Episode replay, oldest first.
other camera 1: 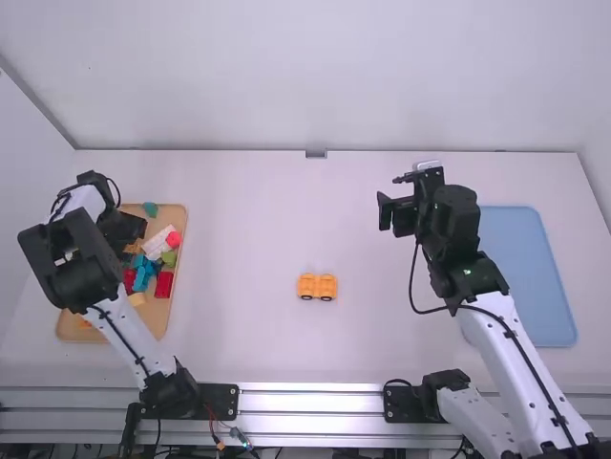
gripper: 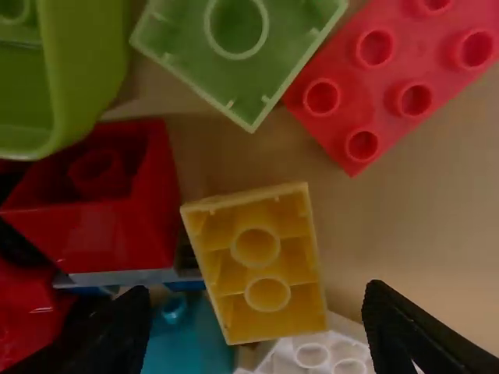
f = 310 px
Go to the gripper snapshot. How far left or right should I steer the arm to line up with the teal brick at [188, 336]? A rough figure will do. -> Looks like 1 in to the left.
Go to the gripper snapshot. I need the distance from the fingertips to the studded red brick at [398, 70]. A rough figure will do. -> Around 3 in to the studded red brick at [398, 70].
